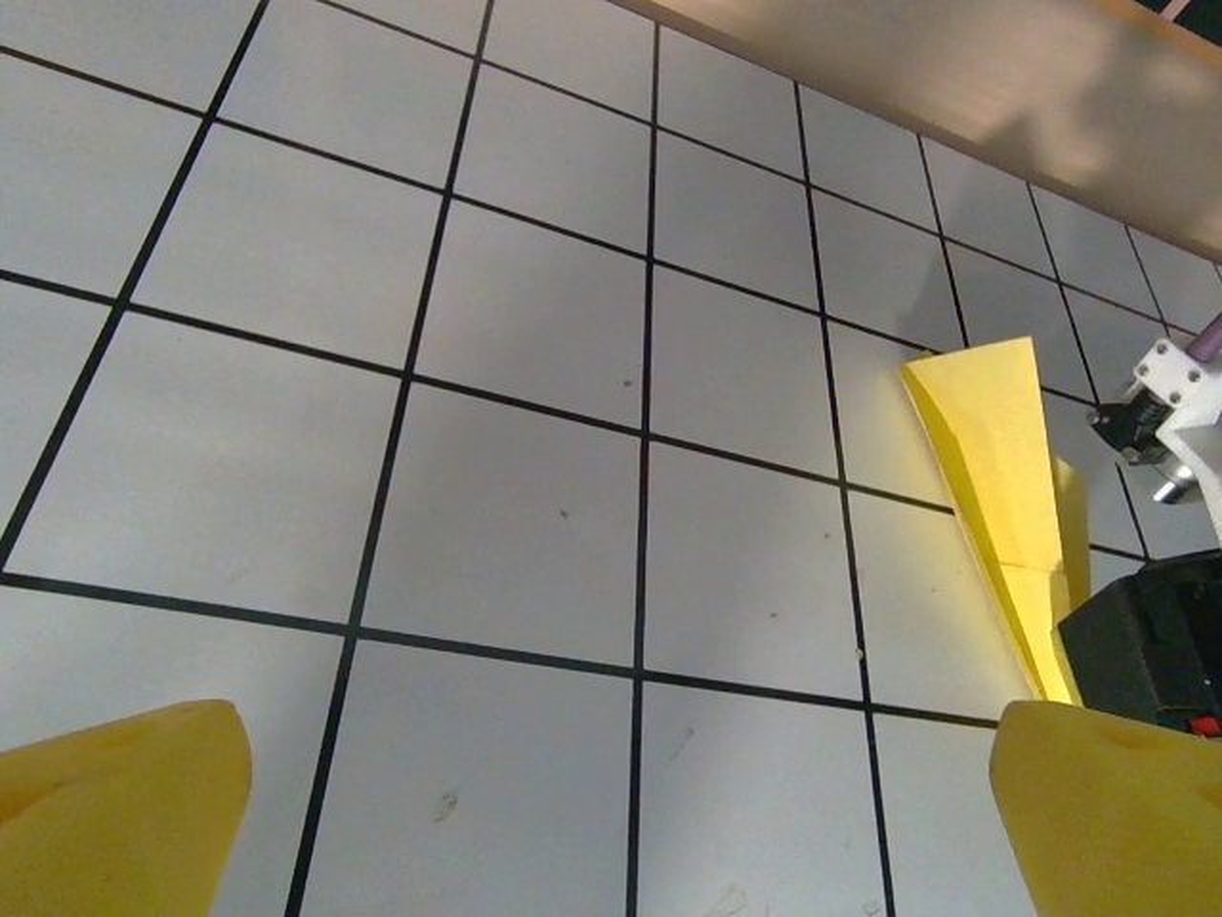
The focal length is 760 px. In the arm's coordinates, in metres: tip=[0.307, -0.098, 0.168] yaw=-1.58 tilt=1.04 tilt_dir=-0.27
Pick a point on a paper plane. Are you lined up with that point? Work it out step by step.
Paper plane: pixel (1003, 478)
Where the gripper would land if lowered straight down: (405, 828)
Error right in the image ≈ 0.250 m
Error up in the image ≈ 0.151 m
Image right, in the arm's axes = (cos(yaw), sin(yaw)) = (cos(-1.58), sin(-1.58)) = (-0.009, -1.000)
Image up, in the arm's axes = (-sin(yaw), cos(yaw)) = (1.000, -0.009)
Move = error right × image right + error up × image up = 0.250 × (-0.009, -1.000) + 0.151 × (1.000, -0.009) = (0.149, -0.251) m
Target = tip + move = (0.307, -0.098) + (0.149, -0.251) = (0.456, -0.349) m
Length of the move = √(0.149² + (-0.251)²) = 0.292 m
Lined up (within 0.02 m)? 0.292 ≥ 0.02, so no
